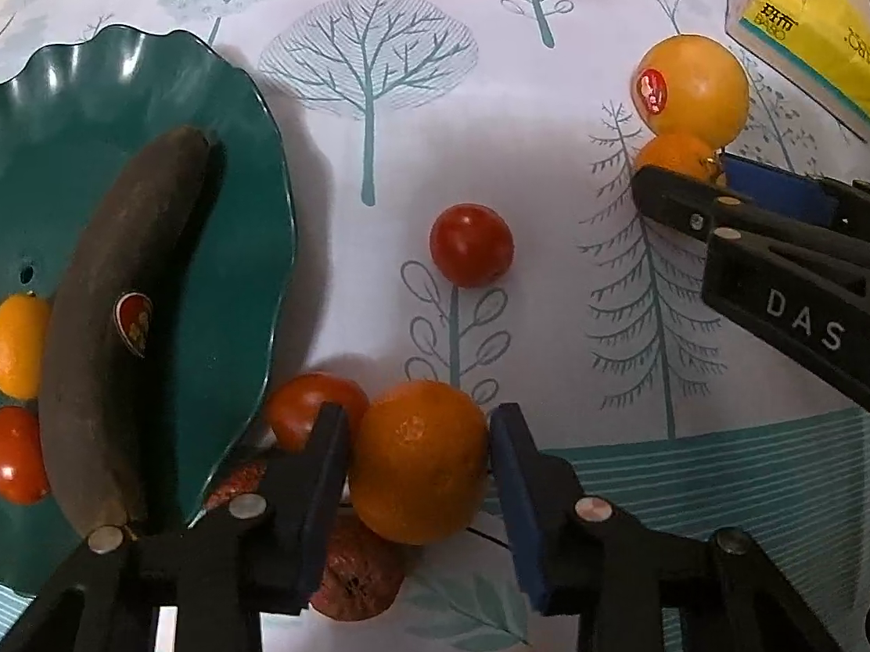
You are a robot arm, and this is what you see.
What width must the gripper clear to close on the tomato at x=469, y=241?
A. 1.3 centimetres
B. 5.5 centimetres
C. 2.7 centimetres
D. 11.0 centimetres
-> C
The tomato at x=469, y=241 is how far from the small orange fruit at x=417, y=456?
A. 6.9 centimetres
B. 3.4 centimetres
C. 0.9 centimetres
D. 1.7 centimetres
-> A
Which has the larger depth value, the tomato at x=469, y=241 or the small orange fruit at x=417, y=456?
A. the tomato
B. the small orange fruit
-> A
